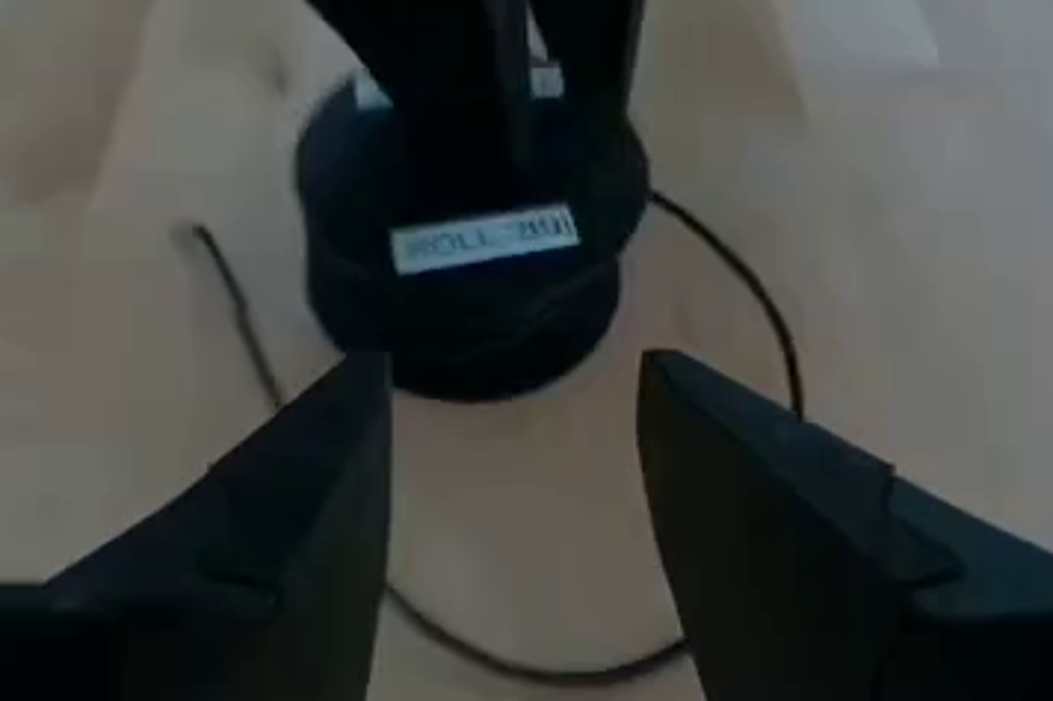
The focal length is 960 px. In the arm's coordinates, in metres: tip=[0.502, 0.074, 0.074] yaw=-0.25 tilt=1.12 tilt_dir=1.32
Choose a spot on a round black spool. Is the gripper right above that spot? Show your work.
Round black spool: at (486, 326)
Where the gripper would land: (482, 631)
Offset right in the image ≈ 0.000 m
Offset up in the image ≈ 0.045 m
Image right, in the arm's axes = (cos(yaw), sin(yaw)) = (cos(-0.25), sin(-0.25)) = (0.969, -0.247)
Image up, in the arm's axes = (-sin(yaw), cos(yaw)) = (0.247, 0.969)
Move = offset right * image right + offset up * image up = 0.000 * (0.969, -0.247) + 0.045 * (0.247, 0.969) = (0.011, 0.044) m
Goal = tip + move = (0.502, 0.074) + (0.011, 0.044) = (0.513, 0.118) m
Distance to move = sqrt(0.011^2 + 0.044^2) = 0.045 m
Lined up (within 0.02 m)? 0.045 >= 0.02, so no
